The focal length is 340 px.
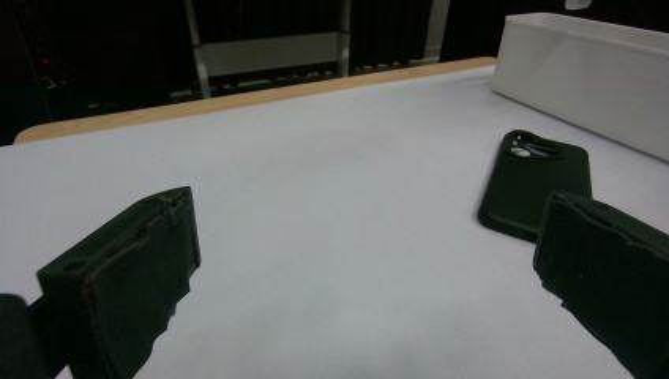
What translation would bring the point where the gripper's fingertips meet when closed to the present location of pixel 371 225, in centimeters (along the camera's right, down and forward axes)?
(1.7, 1.8, 13.8)

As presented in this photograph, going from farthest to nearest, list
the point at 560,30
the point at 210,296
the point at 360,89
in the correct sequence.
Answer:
1. the point at 360,89
2. the point at 560,30
3. the point at 210,296

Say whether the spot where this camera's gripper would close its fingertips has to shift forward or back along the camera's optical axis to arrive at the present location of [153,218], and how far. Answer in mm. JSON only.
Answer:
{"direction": "back", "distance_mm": 42}

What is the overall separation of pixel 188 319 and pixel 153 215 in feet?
0.45

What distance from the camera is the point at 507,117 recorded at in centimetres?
41.3

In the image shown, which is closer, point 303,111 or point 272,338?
point 272,338

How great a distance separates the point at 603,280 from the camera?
70 mm

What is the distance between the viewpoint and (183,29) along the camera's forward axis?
1.64 meters

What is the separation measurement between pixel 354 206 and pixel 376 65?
255.6 cm

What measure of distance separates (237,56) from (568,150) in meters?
1.62

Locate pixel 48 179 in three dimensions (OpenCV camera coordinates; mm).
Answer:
(-242, -9, 286)

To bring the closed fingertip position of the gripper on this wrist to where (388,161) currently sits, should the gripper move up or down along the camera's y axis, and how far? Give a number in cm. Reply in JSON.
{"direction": "up", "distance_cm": 3.4}

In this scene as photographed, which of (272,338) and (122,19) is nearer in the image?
(272,338)

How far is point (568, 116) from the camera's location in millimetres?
397

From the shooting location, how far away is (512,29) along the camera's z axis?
1.393ft

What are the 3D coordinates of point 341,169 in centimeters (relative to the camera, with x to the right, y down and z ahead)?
(0.6, -1.8, 31.0)

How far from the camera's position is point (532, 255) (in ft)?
0.76

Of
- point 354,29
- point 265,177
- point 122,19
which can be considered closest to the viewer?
point 265,177

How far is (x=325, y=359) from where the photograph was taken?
0.17 m

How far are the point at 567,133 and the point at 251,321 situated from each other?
389mm

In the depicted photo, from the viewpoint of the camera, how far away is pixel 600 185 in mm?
300

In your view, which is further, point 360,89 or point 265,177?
point 360,89

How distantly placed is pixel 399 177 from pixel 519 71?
10.22 inches

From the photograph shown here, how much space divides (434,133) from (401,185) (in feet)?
0.37

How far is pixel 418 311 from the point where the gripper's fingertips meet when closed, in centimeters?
10.8

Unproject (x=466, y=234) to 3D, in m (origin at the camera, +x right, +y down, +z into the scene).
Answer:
(0.095, 0.032, 0.246)

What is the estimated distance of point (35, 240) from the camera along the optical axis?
0.23m
